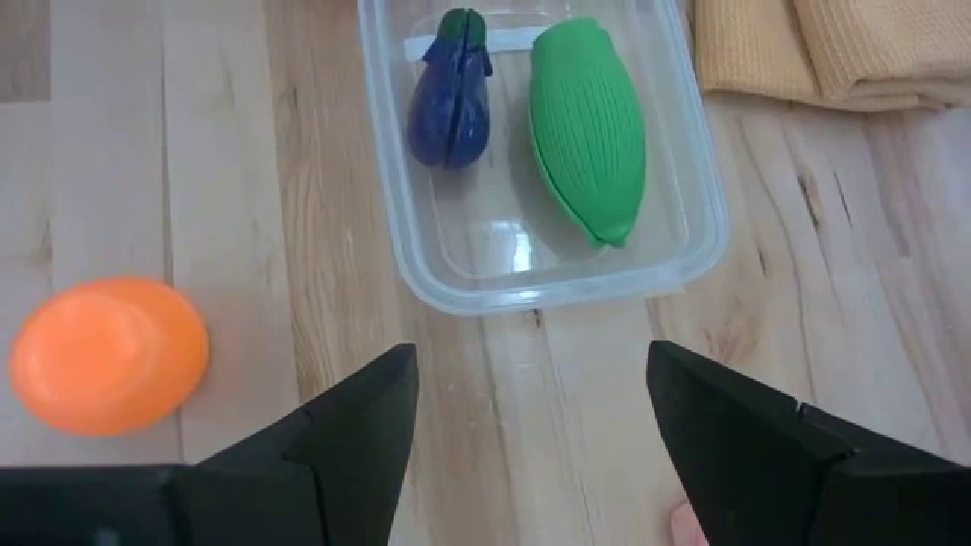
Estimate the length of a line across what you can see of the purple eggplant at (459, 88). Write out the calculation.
Real size ~ 2.8 cm
Edges: (416, 86), (486, 90)
Size in the image = sqrt((486 - 416)**2 + (90 - 86)**2) = 70 px
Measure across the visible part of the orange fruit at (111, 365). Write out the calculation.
Real size ~ 4.9 cm
Edges: (88, 282), (129, 429)
Size in the image = sqrt((129 - 88)**2 + (429 - 282)**2) = 153 px
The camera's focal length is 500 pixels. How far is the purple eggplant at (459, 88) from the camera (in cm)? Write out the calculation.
Depth = focal length * real size / size in the image = 500 * 2.8 / 70 = 20.0 cm
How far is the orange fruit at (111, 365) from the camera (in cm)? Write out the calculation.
Depth = focal length * real size / size in the image = 500 * 4.9 / 153 = 16.0 cm
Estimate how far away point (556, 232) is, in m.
0.226
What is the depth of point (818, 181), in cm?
25.4
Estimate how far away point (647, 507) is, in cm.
20.8
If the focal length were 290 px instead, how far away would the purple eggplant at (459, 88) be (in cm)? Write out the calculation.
Depth = focal length * real size / size in the image = 290 * 2.8 / 70 = 11.6 cm
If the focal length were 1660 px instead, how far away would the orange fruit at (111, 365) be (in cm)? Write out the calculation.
Depth = focal length * real size / size in the image = 1660 * 4.9 / 153 = 53.2 cm
